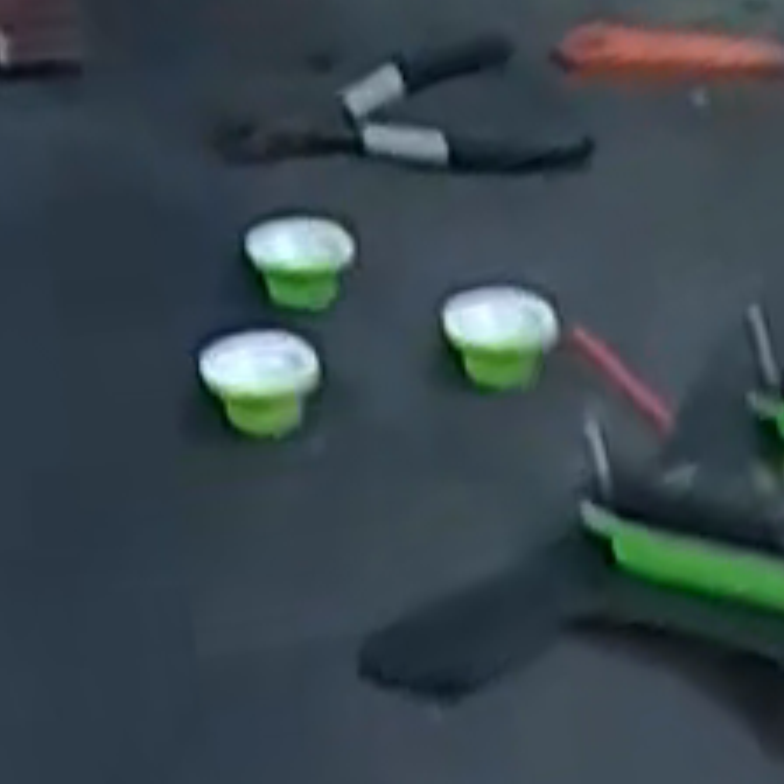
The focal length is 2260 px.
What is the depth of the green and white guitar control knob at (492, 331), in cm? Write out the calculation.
Opposite edges: (440, 328), (561, 328)
True span: about 2.8 cm
Apparent span = 561 - 440 = 121 px
Depth = focal length * true span / apparent span = 2260 * 2.8 / 121 = 52.3 cm
